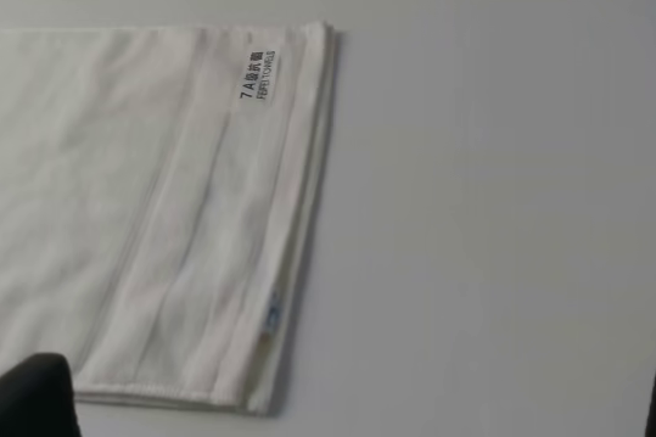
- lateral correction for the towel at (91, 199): left
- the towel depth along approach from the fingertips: 0.375 metres
